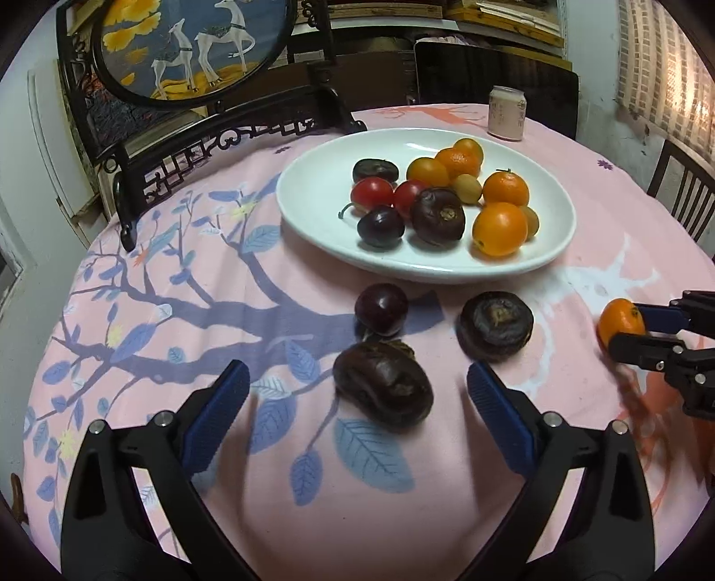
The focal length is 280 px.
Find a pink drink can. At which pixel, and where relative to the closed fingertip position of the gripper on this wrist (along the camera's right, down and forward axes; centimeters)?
(506, 114), offset (23.7, -30.5, 19.9)

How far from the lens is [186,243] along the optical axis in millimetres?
234

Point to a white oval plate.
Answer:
[312, 188]

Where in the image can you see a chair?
(683, 188)

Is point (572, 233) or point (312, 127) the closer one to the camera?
point (572, 233)

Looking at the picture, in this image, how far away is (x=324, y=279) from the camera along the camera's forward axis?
7.07 inches

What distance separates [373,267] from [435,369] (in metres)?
0.06

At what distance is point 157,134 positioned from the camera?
799mm

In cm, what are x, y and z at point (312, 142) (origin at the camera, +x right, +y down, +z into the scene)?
(-7.0, -21.9, 38.4)

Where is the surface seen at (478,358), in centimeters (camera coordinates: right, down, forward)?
(6.4, 4.0, 13.3)

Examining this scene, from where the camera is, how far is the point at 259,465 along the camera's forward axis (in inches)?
4.06

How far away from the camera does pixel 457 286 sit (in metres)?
0.17

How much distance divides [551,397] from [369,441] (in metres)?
0.10

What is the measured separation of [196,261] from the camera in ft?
0.69

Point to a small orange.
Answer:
(618, 322)

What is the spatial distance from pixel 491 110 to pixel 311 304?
430 millimetres

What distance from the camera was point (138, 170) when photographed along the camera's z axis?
0.884ft

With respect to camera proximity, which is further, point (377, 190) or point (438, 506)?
point (377, 190)

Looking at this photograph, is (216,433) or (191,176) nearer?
(216,433)

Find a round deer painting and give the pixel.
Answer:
(187,48)

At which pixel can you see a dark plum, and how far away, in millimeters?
(381, 309), 130 millimeters

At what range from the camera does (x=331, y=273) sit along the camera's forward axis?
0.599 feet

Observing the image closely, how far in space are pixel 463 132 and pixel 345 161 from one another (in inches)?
9.73
